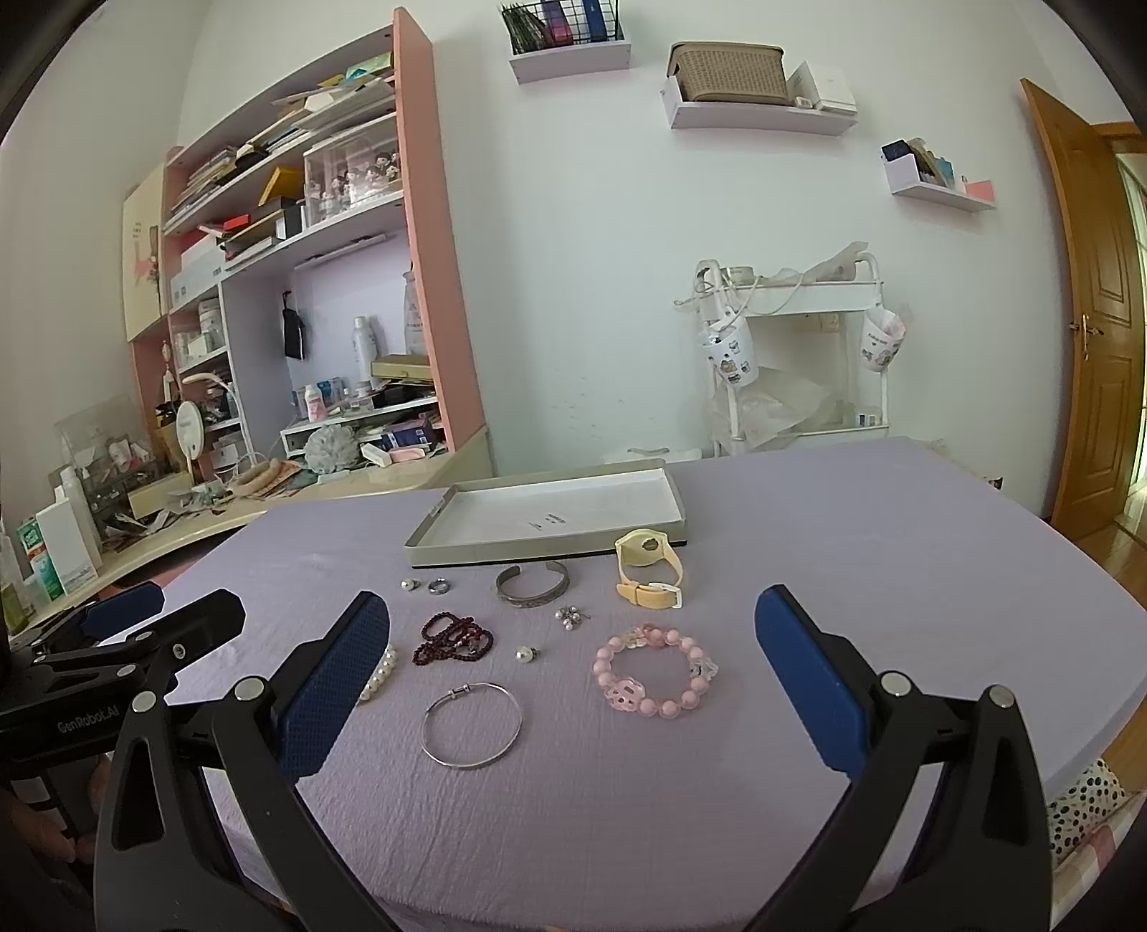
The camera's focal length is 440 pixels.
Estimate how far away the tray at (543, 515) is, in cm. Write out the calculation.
Physical size ≈ 31.5 cm
Edges: (413, 531), (680, 499)
Size in pixels = sqrt((680 - 413)^2 + (531 - 499)^2) = 269 px
Depth = focal length * physical size / size in pixels = 440 * 31.5 / 269 = 51.5 cm
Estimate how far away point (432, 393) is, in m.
0.959
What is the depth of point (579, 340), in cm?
107.4
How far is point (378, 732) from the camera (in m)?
0.242
